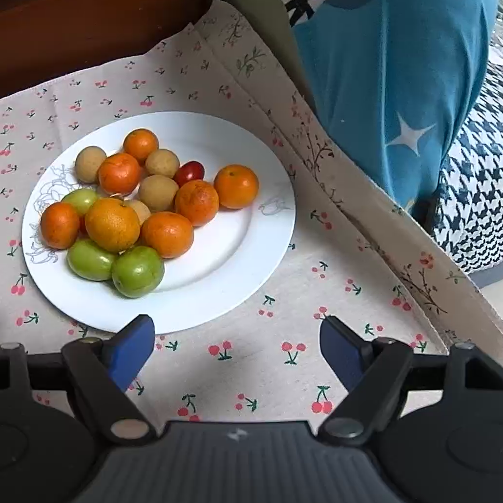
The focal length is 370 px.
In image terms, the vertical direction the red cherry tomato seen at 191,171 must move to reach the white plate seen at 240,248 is down.
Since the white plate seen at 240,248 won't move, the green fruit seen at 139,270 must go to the right in the image to meet it.
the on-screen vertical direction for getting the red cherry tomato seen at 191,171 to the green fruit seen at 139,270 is down
